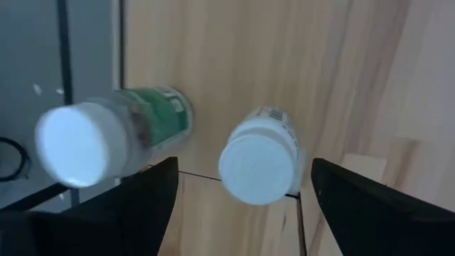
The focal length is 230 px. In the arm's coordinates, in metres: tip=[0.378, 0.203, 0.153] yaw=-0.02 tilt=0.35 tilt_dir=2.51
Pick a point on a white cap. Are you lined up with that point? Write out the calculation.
White cap: at (81, 139)
Spot straight below the gripper: (258, 159)
Offset right in the picture ≈ -0.098 m
Offset up in the picture ≈ 0.011 m
Picture right, in the arm's axes = (cos(yaw), sin(yaw)) = (cos(-0.02), sin(-0.02)) = (1.000, -0.020)
Picture up, in the arm's axes = (-sin(yaw), cos(yaw)) = (0.020, 1.000)
Move = offset right × picture right + offset up × picture up = -0.098 × (1.000, -0.020) + 0.011 × (0.020, 1.000) = (-0.098, 0.013) m
Goal = tip + move = (0.378, 0.203) + (-0.098, 0.013) = (0.280, 0.216) m
Distance to move = √((-0.098)² + 0.013²) = 0.099 m
Lined up (within 0.02 m)? 0.099 ≥ 0.02, so no
